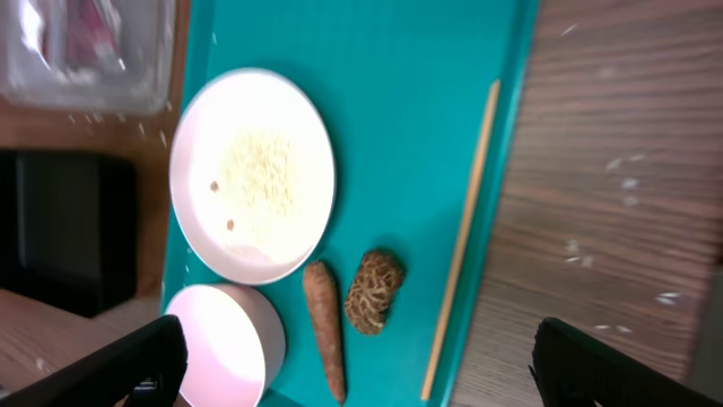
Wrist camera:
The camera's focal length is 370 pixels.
> What's the forward offset of the carrot @ (320, 284) from the fingertips along the tool axis?
(a) 16 centimeters
(b) 28 centimeters
a
> Depth to the teal tray @ (395, 62), please.
(a) 28 centimeters
(b) 16 centimeters
(c) 51 centimeters
(d) 92 centimeters
a
> How far apart are the fingertips and the white plate @ (250, 100)?
(a) 6 centimeters
(b) 28 centimeters
(c) 13 centimeters
b
> Across and up/down, how far is the teal tray @ (395, 62) from where the TCP is pointing?
(a) right 3 centimeters; down 5 centimeters
(b) right 3 centimeters; up 5 centimeters
(c) left 3 centimeters; down 5 centimeters
(d) left 3 centimeters; up 5 centimeters
b
> Is the carrot @ (320, 284) leftward or rightward of the gripper?
(a) left
(b) right
a
